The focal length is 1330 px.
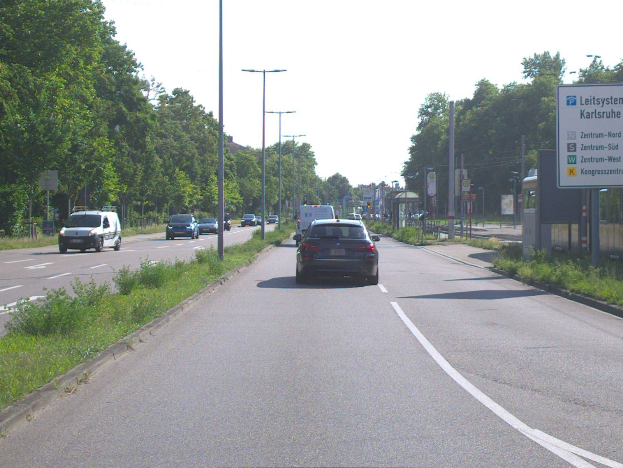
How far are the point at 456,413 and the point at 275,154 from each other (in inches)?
2258

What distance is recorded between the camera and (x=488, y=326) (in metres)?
19.2

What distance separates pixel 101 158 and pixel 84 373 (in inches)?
2531

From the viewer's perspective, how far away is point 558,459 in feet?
27.8

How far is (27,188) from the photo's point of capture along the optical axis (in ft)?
256

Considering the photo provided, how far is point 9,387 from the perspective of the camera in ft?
34.4

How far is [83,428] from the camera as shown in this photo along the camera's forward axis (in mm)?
9573

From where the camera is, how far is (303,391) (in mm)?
11714

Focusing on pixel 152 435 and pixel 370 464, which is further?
pixel 152 435

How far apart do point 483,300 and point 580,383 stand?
40.9ft

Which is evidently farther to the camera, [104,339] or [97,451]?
[104,339]

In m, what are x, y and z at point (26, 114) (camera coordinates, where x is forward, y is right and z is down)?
(67.01, -14.30, -5.95)

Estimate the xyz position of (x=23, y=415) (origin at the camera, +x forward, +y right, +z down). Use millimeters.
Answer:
(9557, -2062, 1284)

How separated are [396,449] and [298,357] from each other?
5849mm

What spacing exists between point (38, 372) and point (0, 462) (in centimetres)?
337

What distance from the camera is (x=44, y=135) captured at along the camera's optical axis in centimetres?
6506

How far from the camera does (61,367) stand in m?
12.1

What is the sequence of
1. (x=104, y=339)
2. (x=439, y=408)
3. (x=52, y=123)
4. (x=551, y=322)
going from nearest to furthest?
(x=439, y=408) < (x=104, y=339) < (x=551, y=322) < (x=52, y=123)

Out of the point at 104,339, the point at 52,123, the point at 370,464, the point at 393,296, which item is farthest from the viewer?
the point at 52,123

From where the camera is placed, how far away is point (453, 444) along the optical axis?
8.96m

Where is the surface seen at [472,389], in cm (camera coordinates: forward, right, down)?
(1181, 143, 137)

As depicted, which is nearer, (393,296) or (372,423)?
(372,423)

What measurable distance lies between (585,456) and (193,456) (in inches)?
97.9
